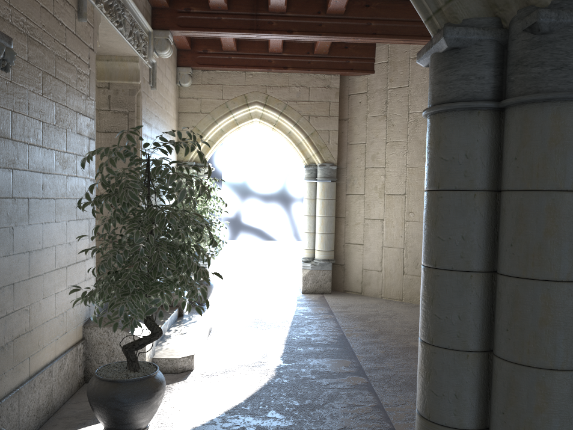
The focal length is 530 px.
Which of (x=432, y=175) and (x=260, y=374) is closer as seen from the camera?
(x=432, y=175)

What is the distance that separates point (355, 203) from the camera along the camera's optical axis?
7.24 m

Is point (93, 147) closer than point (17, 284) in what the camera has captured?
No

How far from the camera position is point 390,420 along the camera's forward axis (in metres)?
3.01

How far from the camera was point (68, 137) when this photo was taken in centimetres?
326

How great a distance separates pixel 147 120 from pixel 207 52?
2.04m

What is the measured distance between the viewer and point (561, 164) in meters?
1.35

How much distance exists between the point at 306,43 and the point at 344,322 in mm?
3656

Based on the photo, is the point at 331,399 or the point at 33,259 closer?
the point at 33,259

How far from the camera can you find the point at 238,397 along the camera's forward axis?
3324 millimetres

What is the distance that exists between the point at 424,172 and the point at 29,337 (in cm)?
498

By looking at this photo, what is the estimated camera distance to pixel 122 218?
2896 mm

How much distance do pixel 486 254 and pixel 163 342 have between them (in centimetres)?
319

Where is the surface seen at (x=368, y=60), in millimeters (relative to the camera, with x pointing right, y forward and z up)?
(1075, 7013, 2012)

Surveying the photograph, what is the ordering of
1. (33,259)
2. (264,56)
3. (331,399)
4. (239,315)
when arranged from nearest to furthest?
(33,259) < (331,399) < (239,315) < (264,56)

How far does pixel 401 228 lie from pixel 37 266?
4799 millimetres

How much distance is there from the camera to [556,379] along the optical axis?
136cm

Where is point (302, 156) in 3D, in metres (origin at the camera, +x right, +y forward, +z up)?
(0.22, 7.35, 0.80)

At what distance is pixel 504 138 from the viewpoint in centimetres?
148

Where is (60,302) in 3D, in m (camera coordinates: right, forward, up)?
(-1.33, 3.14, -0.52)

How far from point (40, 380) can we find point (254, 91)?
5046 millimetres

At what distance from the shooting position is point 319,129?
715 centimetres

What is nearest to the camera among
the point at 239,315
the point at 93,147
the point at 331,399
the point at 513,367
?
the point at 513,367
